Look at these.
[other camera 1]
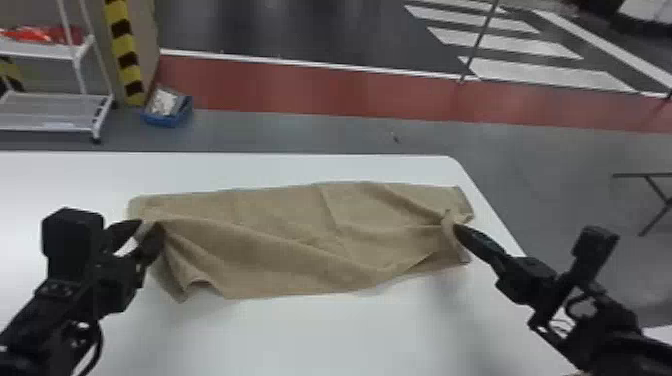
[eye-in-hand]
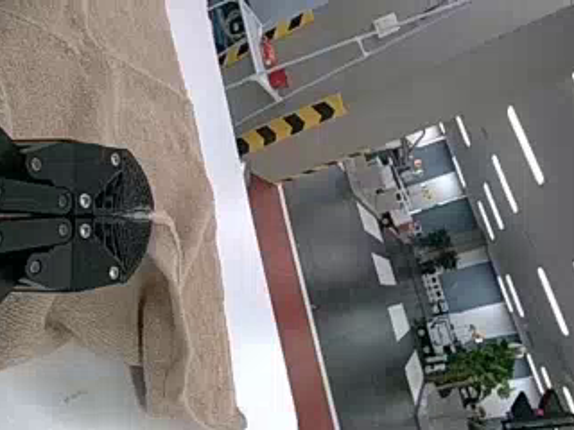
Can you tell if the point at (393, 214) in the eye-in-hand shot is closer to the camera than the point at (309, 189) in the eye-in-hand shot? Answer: No
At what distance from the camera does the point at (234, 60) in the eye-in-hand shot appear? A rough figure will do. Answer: About 8 ft
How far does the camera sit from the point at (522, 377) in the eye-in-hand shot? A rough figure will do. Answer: About 35 ft
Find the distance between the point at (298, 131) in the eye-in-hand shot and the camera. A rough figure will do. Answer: About 8 ft
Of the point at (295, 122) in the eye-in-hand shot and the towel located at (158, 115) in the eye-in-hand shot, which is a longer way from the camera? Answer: The point at (295, 122) in the eye-in-hand shot
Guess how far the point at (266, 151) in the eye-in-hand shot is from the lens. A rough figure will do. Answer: About 8 ft
